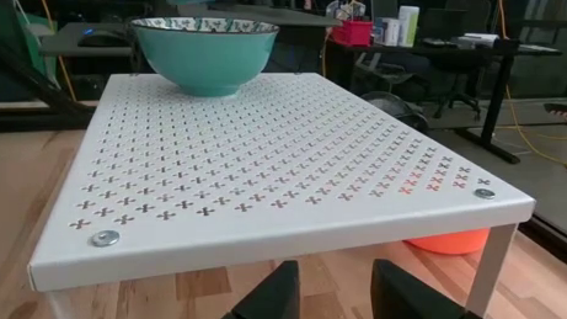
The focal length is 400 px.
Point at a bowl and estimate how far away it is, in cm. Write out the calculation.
Location: (208, 52)
Edge pixels: (146, 57), (268, 57)
Apparent size = 268 − 146 = 122 px
Actual size ≈ 9.5 cm
Distance from the camera = focal length × actual size ÷ apparent size = 400 × 9.5 ÷ 122 = 31.1 cm
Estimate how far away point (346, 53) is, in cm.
263.4
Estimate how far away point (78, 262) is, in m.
0.133
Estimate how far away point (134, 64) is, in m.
0.633
